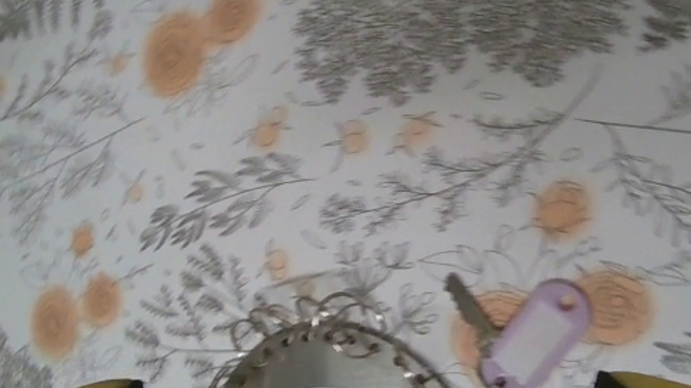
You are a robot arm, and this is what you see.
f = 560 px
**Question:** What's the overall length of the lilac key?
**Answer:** approx. 0.05m

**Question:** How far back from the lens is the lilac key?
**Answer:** approx. 0.21m

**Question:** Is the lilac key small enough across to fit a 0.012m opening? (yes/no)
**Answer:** no

